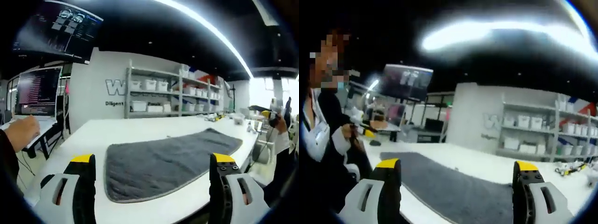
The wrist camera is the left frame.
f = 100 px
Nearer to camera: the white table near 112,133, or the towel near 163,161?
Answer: The towel
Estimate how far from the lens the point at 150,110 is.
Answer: 2.79 m
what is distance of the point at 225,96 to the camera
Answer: 4.35 m
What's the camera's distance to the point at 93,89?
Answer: 2.38 m
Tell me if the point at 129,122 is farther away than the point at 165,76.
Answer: Nope
